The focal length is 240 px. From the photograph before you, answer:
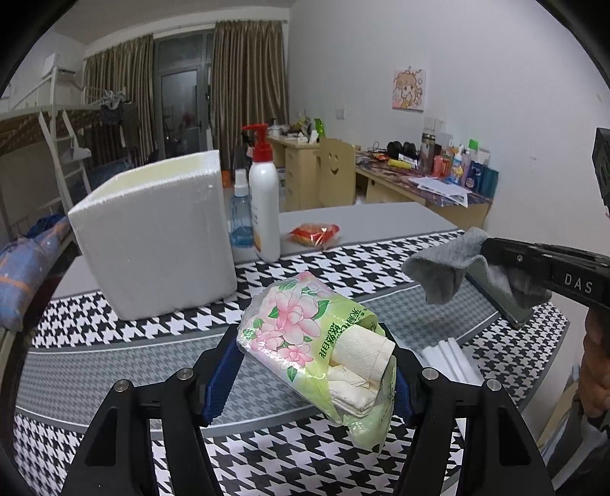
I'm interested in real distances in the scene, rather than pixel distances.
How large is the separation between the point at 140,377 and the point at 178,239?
154 mm

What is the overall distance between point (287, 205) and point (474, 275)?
2.064m

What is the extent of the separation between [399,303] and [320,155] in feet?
3.900

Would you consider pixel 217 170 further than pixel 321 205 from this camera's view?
No

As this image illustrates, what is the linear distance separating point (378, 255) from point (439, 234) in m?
0.203

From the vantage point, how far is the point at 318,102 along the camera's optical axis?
2.237 meters

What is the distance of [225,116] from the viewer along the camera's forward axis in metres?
2.843

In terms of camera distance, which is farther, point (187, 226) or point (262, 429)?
point (187, 226)

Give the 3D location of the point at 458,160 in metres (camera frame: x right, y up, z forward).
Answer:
(0.766, 0.533, 0.924)

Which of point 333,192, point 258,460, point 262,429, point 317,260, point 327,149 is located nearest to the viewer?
point 258,460

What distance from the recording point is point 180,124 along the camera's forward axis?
2.782 m

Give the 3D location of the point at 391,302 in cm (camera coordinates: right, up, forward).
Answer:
(11.0, -4.8, 28.9)

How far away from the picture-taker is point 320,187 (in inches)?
54.94

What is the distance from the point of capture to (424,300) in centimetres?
29.5

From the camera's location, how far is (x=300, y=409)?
178 millimetres

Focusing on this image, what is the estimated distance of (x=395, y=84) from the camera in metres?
1.187

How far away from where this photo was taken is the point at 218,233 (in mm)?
225

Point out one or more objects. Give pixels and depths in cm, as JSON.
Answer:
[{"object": "bare grey tabletop", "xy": [381, 217], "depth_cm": 51.1}, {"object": "blue spray bottle", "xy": [241, 213], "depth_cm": 36.5}, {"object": "houndstooth cloth", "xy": [343, 267], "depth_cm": 35.1}, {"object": "white pump bottle", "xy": [265, 202], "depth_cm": 30.0}, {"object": "red snack packet", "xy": [315, 233], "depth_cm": 38.8}]
